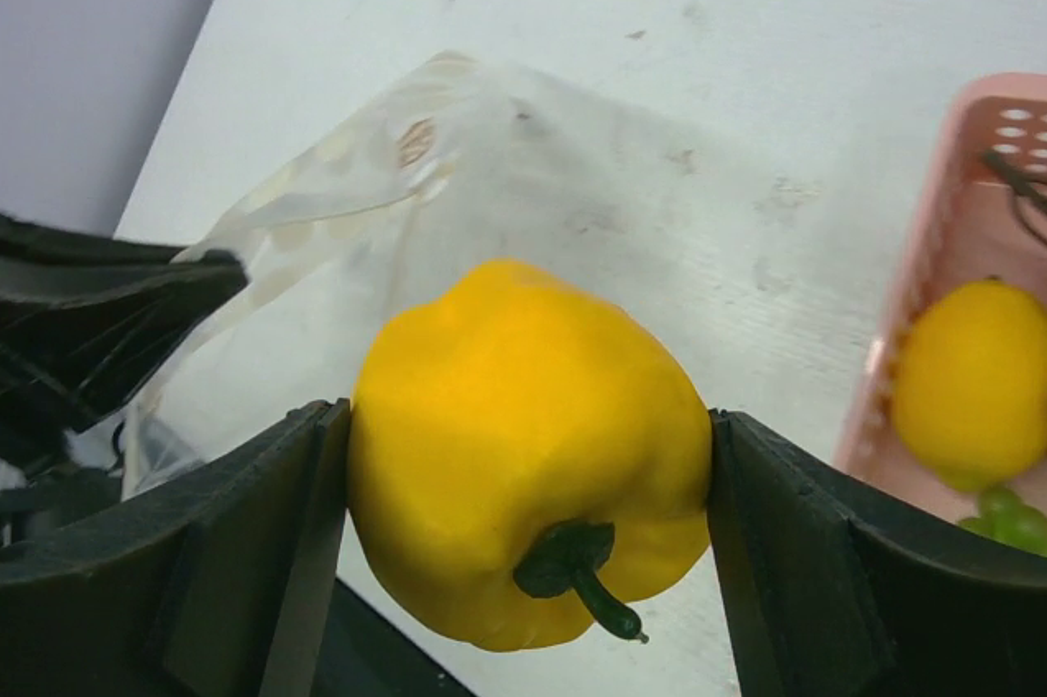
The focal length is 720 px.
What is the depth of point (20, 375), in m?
0.232
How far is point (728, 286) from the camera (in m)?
0.408
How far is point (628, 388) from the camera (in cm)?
12.4
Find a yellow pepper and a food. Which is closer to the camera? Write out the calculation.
Yellow pepper: at (530, 433), depth: about 11.9 cm
Food: at (985, 359), depth: about 28.9 cm
Comparison: 11.9 < 28.9
Closer: yellow pepper
